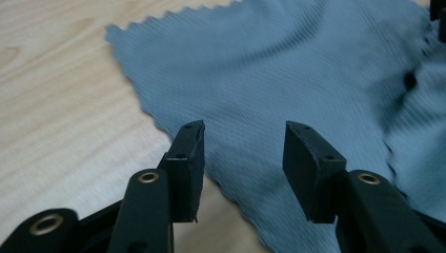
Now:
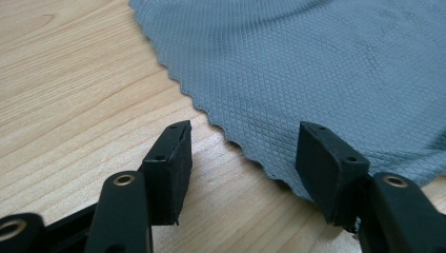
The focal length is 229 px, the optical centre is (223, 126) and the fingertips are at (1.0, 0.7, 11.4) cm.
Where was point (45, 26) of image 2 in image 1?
[10, 64]
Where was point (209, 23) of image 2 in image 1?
[194, 56]
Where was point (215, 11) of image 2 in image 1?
[199, 41]
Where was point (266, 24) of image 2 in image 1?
[253, 59]
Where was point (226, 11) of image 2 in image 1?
[211, 41]
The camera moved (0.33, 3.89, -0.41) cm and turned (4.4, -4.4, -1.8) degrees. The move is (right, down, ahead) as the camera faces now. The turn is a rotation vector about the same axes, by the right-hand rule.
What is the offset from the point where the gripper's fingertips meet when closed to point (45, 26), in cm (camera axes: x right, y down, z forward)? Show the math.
Same point in image 1: (10, 64)
Lens distortion: small
With the camera's turn undone = (10, 64) rotated by (-4.4, 4.4, 1.8) degrees = (46, 80)
Disparity in y = 80 - 26 = 54 px
Pixels from centre = 80 - 126 = -46 px
Depth = (focal length * move down - pixels from centre * move ahead) / disparity = (229 * 3.89 - (-46) * (-0.41)) / 54 = (890.81 - 18.86) / 54 = 871.95 / 54 = 16.1 cm
Right of the camera = (x - centre x) * depth / focal length = (45 - 223) * 16.1 / 229 = -12.5 cm
Down from the camera = (y - centre y) * depth / focal length = (26 - 126) * 16.1 / 229 = -7.0 cm
Offset = (right, down, depth) - fingertips = (-12.5, -7.0, 16.1) - (1.0, 0.7, 11.4) = (-13.5, -7.7, 4.7) cm
Is that point where the fingertips would close? no
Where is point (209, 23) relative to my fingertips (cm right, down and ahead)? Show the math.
Same point in image 1: (194, 56)
Lens distortion: small
With the camera's turn undone = (194, 56) rotated by (-4.4, 4.4, 1.8) degrees = (214, 75)
Disparity in y = 75 - 23 = 52 px
Pixels from centre = 75 - 126 = -51 px
Depth = (focal length * move down - pixels from centre * move ahead) / disparity = (229 * 3.89 - (-51) * (-0.41)) / 52 = (890.81 - 20.91) / 52 = 869.9 / 52 = 16.7 cm
Right of the camera = (x - centre x) * depth / focal length = (209 - 223) * 16.7 / 229 = -1.0 cm
Down from the camera = (y - centre y) * depth / focal length = (23 - 126) * 16.7 / 229 = -7.5 cm
Offset = (right, down, depth) - fingertips = (-1.0, -7.5, 16.7) - (1.0, 0.7, 11.4) = (-2.0, -8.2, 5.3) cm
Is that point where the fingertips would close? no
